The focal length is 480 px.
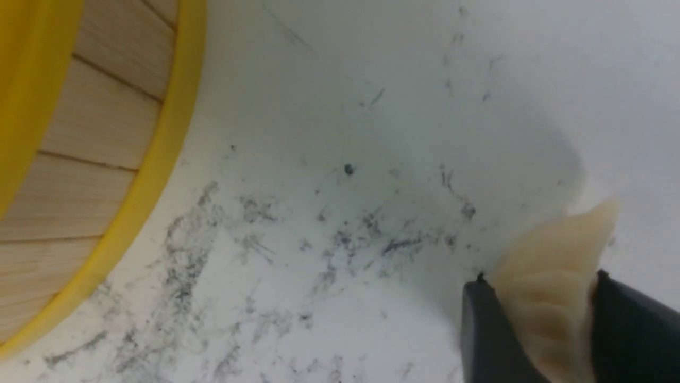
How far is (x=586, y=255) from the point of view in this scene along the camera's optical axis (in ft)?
0.396

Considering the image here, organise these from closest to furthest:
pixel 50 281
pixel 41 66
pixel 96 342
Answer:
pixel 41 66, pixel 50 281, pixel 96 342

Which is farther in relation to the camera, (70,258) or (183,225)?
(183,225)

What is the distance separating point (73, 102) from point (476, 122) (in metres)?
0.100

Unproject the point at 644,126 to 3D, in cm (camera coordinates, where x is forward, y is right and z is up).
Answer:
(13.4, 8.1, 2.0)

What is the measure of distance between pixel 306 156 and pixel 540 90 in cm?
6.9

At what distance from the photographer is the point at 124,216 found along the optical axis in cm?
13.0

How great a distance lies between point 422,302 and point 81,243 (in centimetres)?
8.9

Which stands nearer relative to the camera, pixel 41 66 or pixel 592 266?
pixel 41 66

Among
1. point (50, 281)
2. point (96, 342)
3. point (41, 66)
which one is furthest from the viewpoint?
point (96, 342)

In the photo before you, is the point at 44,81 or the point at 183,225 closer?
the point at 44,81

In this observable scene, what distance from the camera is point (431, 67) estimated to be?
0.139 metres

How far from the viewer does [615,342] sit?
96 millimetres

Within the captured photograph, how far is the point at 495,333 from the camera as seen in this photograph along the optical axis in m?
0.090

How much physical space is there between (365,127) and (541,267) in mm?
61

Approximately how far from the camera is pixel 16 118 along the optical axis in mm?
81

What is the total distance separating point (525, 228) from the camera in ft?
0.441

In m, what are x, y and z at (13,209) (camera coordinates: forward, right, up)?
(0.088, -0.062, -0.002)

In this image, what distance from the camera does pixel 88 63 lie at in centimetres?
9.5

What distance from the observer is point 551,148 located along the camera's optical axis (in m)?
0.135

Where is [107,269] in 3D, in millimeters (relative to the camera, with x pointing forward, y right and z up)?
(140, -70, -20)

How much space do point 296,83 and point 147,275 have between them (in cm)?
7.1

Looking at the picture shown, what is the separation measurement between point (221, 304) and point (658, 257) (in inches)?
4.79
